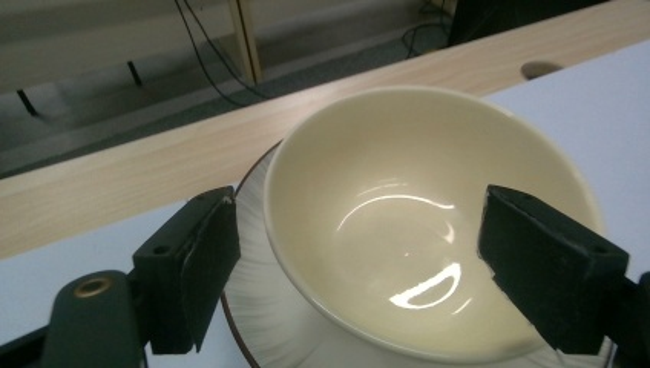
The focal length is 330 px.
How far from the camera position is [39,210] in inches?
9.58

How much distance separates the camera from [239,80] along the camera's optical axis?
140.5cm

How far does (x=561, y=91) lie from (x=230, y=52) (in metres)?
1.309

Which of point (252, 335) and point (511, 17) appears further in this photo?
point (511, 17)

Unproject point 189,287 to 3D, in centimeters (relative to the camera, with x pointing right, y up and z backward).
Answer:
(-2.7, -2.1, -6.6)

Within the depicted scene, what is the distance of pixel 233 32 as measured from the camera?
122.7 cm

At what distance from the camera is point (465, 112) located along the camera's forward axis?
15.7 cm

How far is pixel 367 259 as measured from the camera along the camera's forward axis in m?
0.181

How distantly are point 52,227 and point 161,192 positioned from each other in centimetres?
7.6

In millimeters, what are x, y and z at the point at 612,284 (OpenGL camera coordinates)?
(54, -19, -62)

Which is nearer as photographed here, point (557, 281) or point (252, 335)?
point (557, 281)

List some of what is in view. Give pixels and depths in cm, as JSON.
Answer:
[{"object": "plate", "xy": [253, 307], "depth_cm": 15.2}, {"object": "bowl", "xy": [384, 190], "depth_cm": 19.2}]

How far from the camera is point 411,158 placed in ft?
0.591

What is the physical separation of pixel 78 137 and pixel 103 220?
1.285 metres

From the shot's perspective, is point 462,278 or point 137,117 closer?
point 462,278

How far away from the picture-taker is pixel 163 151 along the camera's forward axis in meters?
0.277

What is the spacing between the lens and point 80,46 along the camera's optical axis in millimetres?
1036

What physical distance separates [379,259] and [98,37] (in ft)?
4.071
